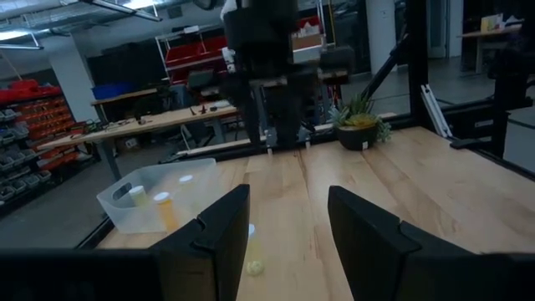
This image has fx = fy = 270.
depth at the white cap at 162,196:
18 in
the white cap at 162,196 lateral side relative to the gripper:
Left
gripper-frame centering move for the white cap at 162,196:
Left: 8 in, down: 7 in
